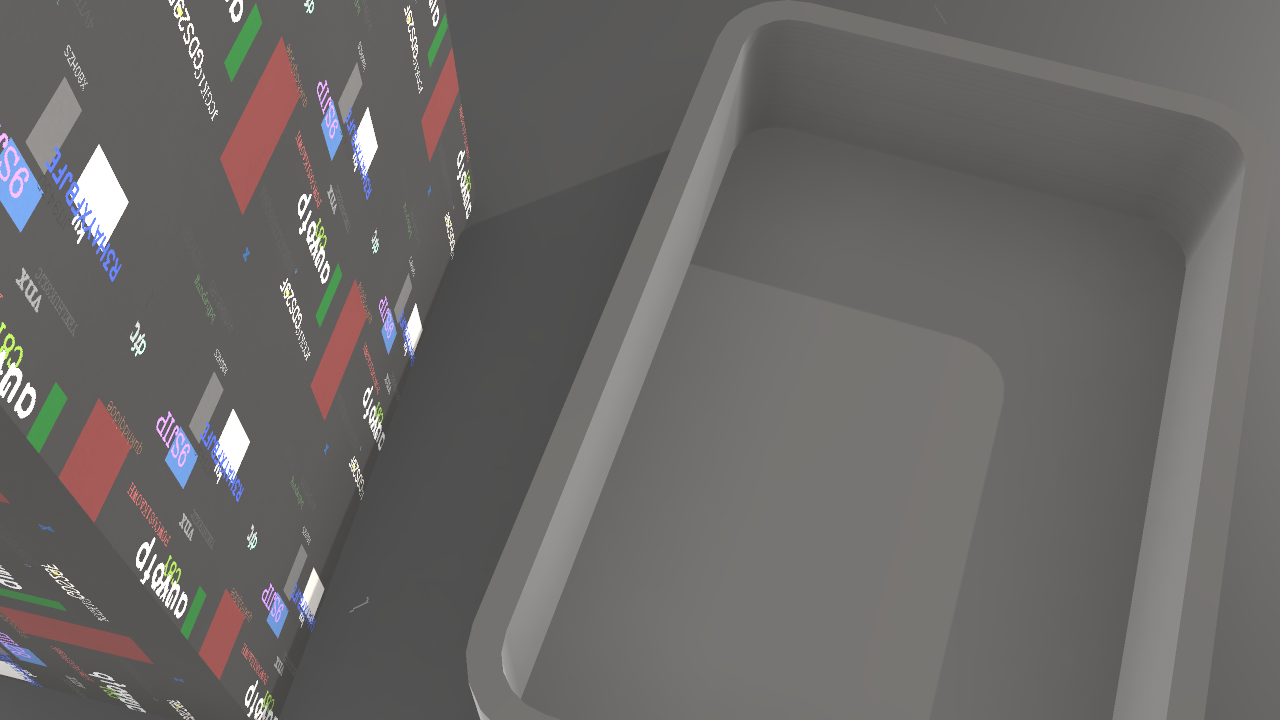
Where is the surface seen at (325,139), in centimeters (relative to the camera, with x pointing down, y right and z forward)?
(-4.4, -6.2, 27.7)

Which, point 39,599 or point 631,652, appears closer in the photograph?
point 39,599

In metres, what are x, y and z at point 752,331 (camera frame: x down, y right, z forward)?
(-0.008, 0.030, 0.373)

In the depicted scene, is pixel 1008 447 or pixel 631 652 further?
pixel 1008 447

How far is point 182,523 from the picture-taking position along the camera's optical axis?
0.247 metres

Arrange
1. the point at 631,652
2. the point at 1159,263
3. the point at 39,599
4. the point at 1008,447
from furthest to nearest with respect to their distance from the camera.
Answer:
the point at 1159,263, the point at 1008,447, the point at 631,652, the point at 39,599

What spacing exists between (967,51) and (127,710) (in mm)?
264

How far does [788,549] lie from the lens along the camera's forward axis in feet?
1.117

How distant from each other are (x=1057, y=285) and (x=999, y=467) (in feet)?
0.197

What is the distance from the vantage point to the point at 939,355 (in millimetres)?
369

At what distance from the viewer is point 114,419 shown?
0.705ft

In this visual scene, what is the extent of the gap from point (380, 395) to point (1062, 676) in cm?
17.6

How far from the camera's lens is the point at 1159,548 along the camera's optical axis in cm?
32.1

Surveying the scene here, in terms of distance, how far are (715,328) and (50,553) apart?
18.8 centimetres

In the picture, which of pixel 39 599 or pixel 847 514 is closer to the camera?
pixel 39 599

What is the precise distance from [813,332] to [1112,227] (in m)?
0.093

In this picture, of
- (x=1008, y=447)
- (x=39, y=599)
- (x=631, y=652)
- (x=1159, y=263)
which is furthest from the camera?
(x=1159, y=263)

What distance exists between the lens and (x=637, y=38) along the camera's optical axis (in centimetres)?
43.2

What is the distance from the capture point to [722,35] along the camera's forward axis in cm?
36.9

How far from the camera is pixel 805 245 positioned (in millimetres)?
388

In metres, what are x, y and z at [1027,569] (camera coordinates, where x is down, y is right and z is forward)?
(0.051, 0.094, 0.338)

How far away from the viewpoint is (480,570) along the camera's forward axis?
341mm

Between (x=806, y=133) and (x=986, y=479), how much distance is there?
119 mm
